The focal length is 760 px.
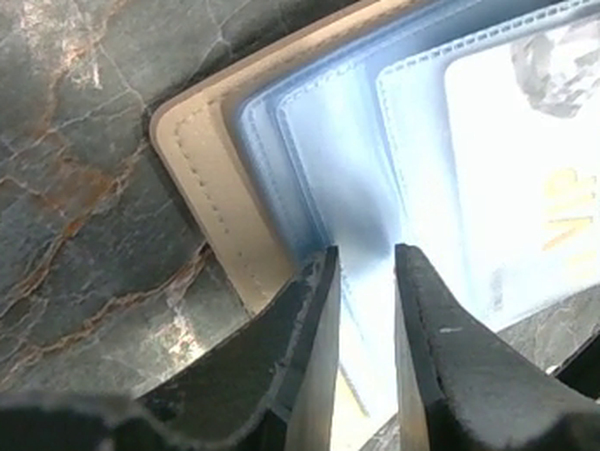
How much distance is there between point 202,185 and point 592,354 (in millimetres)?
200

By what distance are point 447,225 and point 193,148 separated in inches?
2.36

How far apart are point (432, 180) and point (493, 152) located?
0.01m

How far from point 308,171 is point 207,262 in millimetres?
25

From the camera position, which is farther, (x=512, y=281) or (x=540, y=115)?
(x=512, y=281)

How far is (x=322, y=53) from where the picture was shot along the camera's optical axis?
129 millimetres

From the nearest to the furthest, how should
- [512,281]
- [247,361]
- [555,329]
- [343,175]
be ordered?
1. [247,361]
2. [343,175]
3. [512,281]
4. [555,329]

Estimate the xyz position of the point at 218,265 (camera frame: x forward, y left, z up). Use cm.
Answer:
(14.2, 1.5, -0.7)

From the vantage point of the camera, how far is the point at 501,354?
0.09 metres

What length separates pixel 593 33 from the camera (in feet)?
0.42

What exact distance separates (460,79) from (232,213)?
4.8 centimetres

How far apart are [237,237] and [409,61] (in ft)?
0.14

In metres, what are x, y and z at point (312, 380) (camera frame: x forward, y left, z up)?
(0.092, -0.002, -0.018)

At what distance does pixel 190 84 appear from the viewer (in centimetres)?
12.4

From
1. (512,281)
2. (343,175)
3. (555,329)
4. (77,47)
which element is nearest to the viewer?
(77,47)

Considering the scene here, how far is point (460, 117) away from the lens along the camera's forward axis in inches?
5.50

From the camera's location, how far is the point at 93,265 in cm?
12.7

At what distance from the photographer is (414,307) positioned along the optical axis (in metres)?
0.11

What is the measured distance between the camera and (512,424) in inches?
2.65

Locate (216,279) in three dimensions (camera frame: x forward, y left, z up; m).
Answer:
(0.143, 0.015, -0.010)

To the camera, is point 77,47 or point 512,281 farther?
point 512,281

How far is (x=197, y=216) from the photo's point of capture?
13.2cm

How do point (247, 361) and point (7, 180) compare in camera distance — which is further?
point (7, 180)
